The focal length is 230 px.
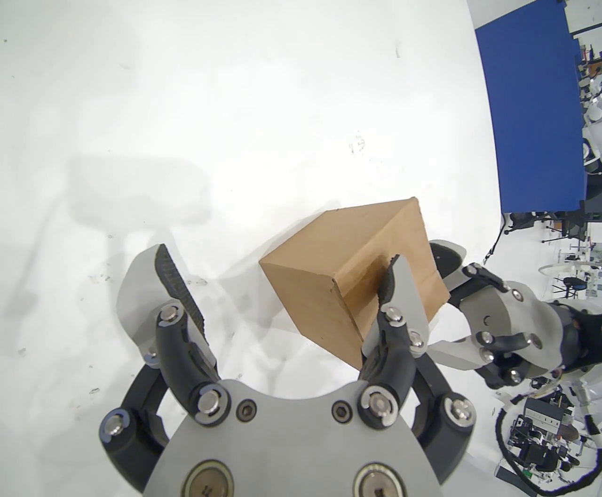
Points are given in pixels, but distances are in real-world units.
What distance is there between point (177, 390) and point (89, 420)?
114 mm

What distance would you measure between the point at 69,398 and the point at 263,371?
11.9 centimetres

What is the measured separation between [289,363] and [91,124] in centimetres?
20.7

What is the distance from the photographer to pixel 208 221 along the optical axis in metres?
0.146

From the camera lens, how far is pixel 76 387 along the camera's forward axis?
0.113 m

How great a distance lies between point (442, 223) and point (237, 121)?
12.39 inches

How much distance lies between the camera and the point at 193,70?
0.133 metres

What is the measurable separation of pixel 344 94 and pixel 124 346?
0.258 m

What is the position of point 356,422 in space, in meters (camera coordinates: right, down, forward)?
(0.016, 0.042, 0.055)

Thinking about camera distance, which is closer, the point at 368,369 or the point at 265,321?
the point at 368,369

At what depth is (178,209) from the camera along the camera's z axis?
0.136 metres

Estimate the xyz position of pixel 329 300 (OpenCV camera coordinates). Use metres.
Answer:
(0.019, 0.024, 0.119)

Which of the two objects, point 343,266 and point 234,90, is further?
point 234,90

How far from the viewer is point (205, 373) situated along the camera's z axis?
6.8 centimetres

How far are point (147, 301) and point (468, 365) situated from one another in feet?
0.631

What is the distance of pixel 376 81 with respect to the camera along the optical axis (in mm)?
225

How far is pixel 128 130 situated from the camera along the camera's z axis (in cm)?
11.8

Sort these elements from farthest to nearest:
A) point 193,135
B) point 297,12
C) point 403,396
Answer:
point 297,12 > point 193,135 > point 403,396

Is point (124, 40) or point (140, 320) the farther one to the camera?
point (124, 40)

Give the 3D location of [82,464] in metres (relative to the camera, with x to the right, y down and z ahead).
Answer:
(-0.124, 0.123, 0.114)

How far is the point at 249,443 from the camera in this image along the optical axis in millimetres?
53

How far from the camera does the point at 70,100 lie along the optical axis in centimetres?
10.2

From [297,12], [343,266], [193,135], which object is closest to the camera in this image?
[343,266]
